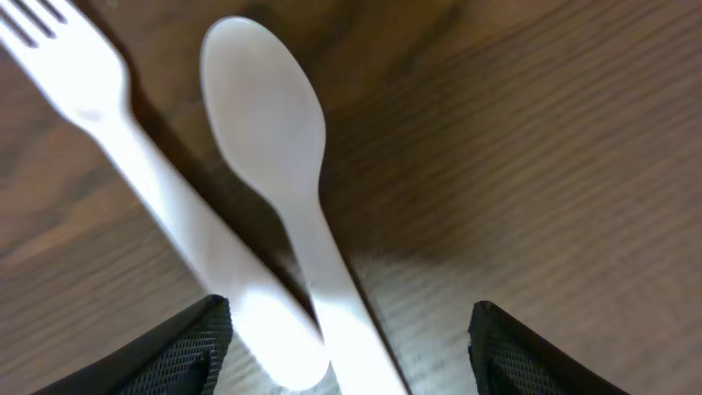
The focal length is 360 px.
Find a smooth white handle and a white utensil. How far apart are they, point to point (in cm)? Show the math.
Smooth white handle: at (274, 327), depth ≈ 11.9 cm
White utensil: at (264, 110), depth ≈ 11.3 cm
Offset across the image ≈ 7.1 cm
Depth offset = 11.9 - 11.3 = 0.6 cm
Straight-line distance = √(offset across the image² + depth offset²) = √(7.1² + 0.6²) = 7.1 cm
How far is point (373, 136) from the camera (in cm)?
11.6
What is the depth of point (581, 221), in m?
0.119
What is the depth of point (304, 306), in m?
0.120
